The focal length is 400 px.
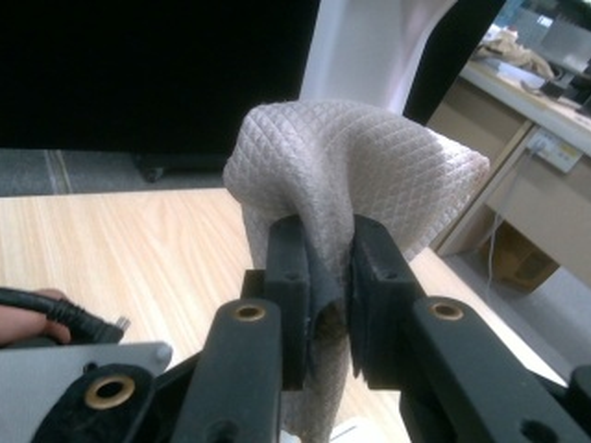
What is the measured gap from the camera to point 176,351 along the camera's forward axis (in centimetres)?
30.8

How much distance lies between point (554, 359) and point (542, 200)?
649 mm

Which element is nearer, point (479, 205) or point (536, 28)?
point (479, 205)

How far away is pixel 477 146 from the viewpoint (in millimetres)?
1681

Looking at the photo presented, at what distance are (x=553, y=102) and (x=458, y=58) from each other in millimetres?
565

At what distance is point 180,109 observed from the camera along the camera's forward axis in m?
1.115

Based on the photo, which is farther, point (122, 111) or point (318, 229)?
point (122, 111)

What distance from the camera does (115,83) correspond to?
99.3cm

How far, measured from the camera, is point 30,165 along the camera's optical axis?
1342mm

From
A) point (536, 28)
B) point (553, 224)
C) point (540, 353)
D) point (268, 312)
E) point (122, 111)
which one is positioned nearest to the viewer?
point (268, 312)

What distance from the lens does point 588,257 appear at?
1427mm

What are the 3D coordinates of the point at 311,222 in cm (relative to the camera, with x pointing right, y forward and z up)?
(0.4, 9.1, 0.0)

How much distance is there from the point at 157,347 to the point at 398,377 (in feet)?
0.351

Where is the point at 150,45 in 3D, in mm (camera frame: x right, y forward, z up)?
(-352, 964, 429)

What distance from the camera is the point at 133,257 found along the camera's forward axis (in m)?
0.364

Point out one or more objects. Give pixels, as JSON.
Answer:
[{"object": "quilted beige cloth", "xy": [349, 167]}]

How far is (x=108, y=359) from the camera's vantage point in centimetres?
13.5

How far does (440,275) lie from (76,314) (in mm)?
469
